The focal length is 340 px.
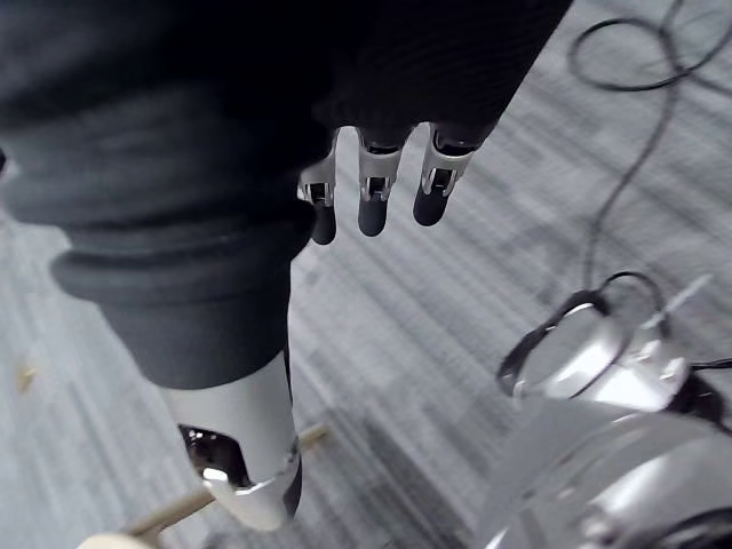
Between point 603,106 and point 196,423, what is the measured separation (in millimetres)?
681

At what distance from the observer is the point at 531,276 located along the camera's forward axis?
0.548 m

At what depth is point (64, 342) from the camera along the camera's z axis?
0.962m

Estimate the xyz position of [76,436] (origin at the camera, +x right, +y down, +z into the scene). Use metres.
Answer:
(-0.738, 0.397, 0.912)

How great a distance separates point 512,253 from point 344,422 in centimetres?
41.8

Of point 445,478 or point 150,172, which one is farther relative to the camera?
point 445,478

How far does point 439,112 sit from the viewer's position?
80mm

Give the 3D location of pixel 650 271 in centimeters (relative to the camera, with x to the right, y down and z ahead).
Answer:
(42.1, -2.1, 49.2)

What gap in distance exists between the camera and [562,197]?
53.9cm

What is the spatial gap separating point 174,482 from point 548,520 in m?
0.882

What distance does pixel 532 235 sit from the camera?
1.809 feet

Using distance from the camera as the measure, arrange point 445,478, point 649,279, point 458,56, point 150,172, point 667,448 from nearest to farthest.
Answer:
point 150,172 < point 458,56 < point 667,448 < point 649,279 < point 445,478

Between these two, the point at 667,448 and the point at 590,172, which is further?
the point at 590,172

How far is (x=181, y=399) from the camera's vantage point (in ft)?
0.207

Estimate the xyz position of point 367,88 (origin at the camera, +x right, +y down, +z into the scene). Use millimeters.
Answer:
(2, -38, 66)

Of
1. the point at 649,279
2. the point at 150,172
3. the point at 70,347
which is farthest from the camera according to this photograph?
the point at 70,347

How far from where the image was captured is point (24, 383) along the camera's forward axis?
101.5cm

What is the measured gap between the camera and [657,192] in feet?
1.617

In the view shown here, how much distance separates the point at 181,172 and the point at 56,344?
1.251 metres

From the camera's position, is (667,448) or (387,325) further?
(387,325)

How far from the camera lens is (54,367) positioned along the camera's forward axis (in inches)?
38.15

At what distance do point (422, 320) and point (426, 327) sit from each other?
0.013 meters

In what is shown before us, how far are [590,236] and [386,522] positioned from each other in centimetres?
57.2
